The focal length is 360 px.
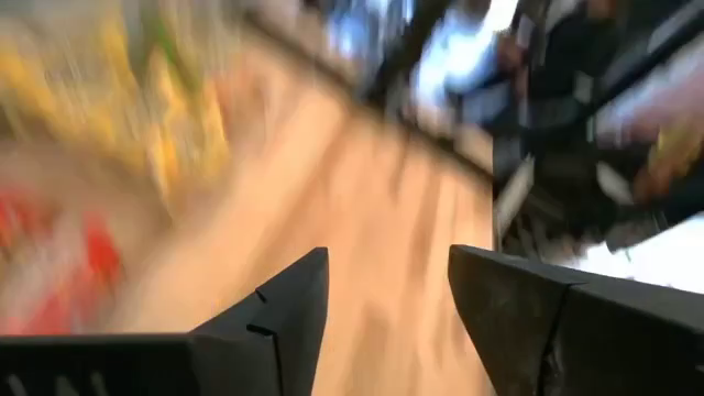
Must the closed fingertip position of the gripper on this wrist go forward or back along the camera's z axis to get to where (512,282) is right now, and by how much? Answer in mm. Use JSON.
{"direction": "back", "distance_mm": 34}

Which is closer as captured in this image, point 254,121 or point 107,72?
point 107,72

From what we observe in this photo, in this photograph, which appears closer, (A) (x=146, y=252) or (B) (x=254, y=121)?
(A) (x=146, y=252)

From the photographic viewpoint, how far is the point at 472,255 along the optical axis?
0.089 m

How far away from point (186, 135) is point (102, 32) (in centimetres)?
14.8

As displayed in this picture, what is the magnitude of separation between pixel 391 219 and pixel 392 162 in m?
0.160

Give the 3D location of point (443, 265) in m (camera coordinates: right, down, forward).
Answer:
(0.158, 0.116, 0.639)

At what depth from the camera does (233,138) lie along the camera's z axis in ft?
1.907

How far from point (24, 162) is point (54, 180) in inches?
1.52

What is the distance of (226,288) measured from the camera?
0.431m

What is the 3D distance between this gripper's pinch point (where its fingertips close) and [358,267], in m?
0.442

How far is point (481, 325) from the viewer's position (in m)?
0.085

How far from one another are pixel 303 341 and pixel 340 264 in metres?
0.461

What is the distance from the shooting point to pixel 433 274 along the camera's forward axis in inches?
24.13

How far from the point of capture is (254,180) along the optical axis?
1.801 ft

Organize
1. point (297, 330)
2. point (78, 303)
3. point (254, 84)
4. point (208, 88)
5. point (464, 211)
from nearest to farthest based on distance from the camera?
point (297, 330)
point (78, 303)
point (208, 88)
point (254, 84)
point (464, 211)

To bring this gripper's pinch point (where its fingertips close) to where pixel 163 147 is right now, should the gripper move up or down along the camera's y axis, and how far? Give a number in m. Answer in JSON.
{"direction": "up", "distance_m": 0.086}

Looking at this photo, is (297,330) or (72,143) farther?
(72,143)

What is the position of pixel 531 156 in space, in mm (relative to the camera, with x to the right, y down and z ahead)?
(392, -99, 789)

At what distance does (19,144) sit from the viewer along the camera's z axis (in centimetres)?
41.3

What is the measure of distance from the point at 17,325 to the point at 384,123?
0.701 m

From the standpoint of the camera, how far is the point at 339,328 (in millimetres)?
470

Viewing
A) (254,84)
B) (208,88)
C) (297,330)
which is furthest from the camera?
(254,84)

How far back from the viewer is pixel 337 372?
1.421 feet

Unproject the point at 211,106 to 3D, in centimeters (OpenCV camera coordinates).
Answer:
(-21.5, -14.2, 53.1)

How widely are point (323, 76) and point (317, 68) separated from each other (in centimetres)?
2.6

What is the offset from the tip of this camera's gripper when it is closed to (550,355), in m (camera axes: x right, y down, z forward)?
(0.022, 0.007, -0.051)
